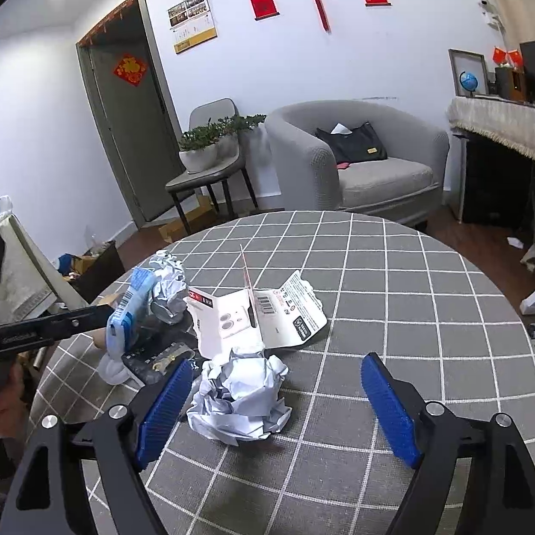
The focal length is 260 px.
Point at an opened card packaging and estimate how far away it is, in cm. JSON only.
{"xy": [260, 314], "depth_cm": 20.4}
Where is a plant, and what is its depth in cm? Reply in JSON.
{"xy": [199, 156], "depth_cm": 127.8}
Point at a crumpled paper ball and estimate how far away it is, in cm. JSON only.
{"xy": [240, 400], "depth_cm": 12.0}
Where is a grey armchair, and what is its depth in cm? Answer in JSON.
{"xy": [385, 179], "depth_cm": 86.8}
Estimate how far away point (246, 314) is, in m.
0.208
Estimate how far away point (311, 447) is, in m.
0.127
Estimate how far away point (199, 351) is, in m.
0.167
